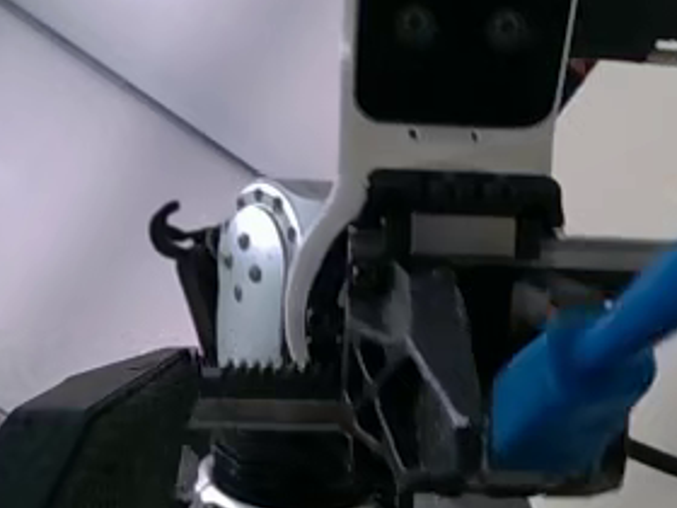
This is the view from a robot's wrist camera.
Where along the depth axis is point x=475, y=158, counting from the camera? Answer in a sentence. The distance between the camera and point x=475, y=158 comes out to 194 millimeters.
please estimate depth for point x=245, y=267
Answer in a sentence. Relative to the camera, point x=245, y=267 sits at a depth of 270 millimeters.
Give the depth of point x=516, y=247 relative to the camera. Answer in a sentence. Measured from the camera, point x=516, y=247 is 180 millimeters away.
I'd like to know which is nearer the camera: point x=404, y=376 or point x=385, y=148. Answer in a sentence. Weighing point x=404, y=376 against point x=385, y=148 for camera distance, the nearer is point x=404, y=376.
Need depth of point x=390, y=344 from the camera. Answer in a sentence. The distance from the camera to point x=390, y=344 is 151 millimeters.
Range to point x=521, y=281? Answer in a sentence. From where the picture was taken, point x=521, y=281 is about 175 millimeters away.
